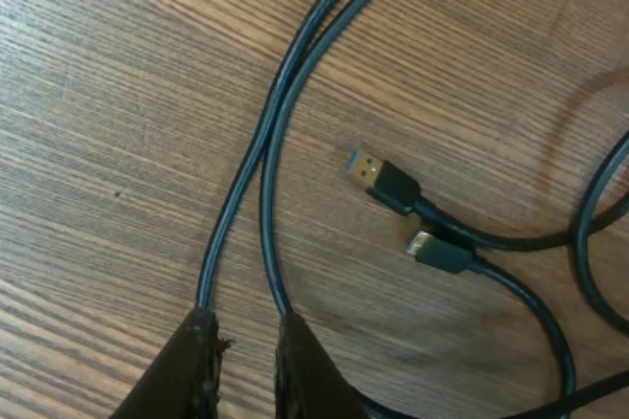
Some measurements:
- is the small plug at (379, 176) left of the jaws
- No.
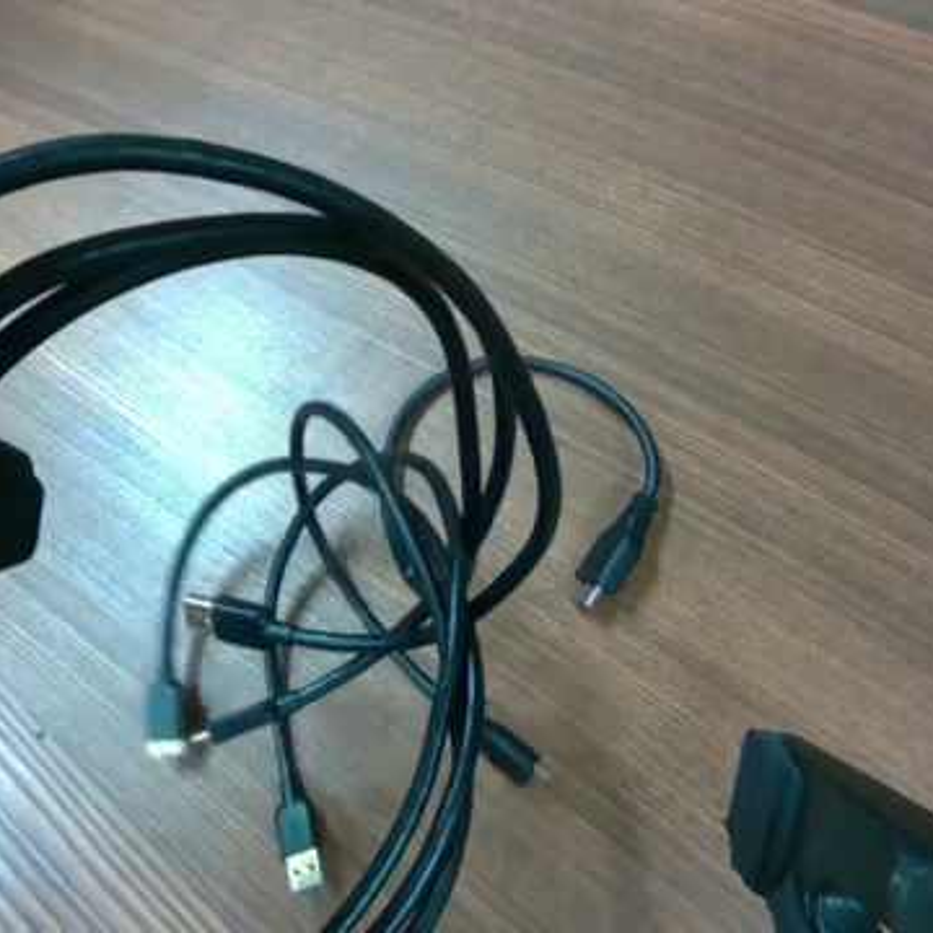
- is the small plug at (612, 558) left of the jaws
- No.
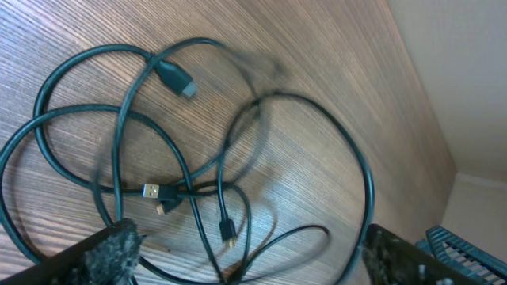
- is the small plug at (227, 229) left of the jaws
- Yes.
